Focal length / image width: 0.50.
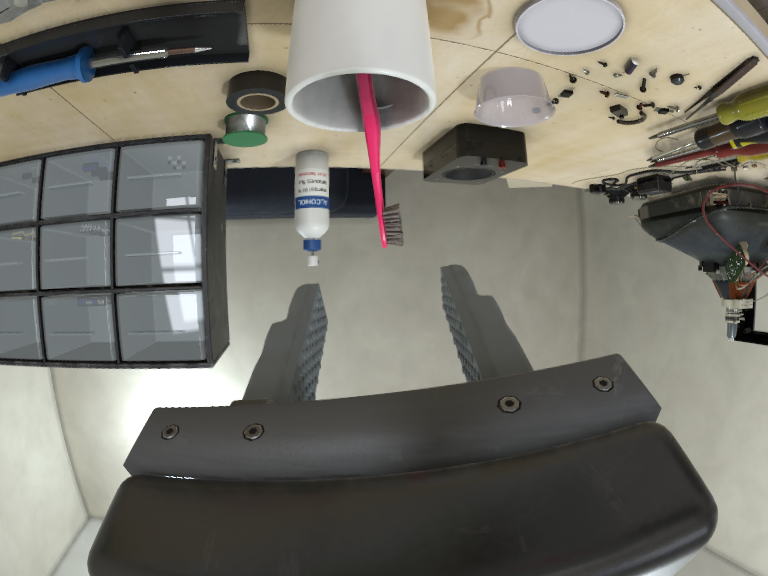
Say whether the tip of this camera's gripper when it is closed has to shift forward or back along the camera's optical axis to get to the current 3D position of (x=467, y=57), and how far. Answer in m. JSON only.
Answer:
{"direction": "forward", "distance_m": 0.120}

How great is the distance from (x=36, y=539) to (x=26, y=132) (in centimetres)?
220.3

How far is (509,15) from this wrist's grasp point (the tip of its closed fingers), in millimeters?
224

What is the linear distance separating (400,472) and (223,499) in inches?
1.22

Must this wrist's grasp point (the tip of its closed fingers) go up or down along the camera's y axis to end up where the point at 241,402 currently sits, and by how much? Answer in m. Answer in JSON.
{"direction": "down", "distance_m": 0.027}

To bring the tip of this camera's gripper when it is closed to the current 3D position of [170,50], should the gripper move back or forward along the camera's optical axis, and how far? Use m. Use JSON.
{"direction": "forward", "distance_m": 0.045}

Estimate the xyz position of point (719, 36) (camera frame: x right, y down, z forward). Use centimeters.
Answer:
(26.2, -19.7, 17.1)

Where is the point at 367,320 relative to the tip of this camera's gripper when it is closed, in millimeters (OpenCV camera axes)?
(-91, 178, 1971)

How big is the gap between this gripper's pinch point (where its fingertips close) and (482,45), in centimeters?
23.7

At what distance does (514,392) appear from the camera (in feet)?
0.233

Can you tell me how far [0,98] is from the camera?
0.205 metres

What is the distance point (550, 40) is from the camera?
23.8 cm

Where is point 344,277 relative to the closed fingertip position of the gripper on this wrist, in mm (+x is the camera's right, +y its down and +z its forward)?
(-215, -60, 1929)

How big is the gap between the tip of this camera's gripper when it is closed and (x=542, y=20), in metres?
0.232

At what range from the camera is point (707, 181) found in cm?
59.0

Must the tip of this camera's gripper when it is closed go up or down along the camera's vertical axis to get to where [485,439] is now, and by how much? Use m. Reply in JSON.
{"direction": "down", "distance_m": 0.023}

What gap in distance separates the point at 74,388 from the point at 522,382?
2.531 m

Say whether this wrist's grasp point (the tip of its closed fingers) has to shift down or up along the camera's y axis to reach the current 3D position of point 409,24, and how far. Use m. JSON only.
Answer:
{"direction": "up", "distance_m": 0.130}

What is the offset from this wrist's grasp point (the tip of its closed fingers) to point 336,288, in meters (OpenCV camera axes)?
(-0.258, 0.000, 1.920)

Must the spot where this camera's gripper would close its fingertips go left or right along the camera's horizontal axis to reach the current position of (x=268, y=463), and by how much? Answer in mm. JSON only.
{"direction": "left", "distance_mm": 20}
